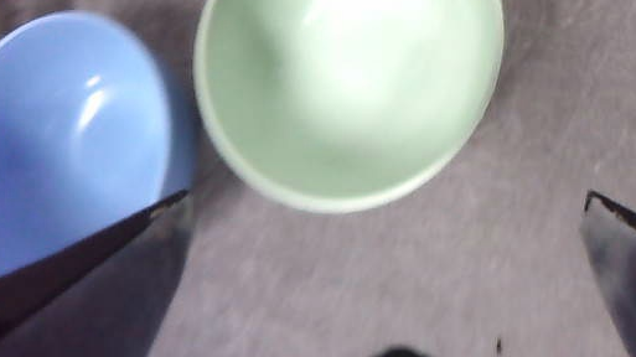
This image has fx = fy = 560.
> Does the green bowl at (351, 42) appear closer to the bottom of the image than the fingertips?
no
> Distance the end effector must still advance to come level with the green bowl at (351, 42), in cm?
16.5 centimeters
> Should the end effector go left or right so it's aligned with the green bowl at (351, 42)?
left
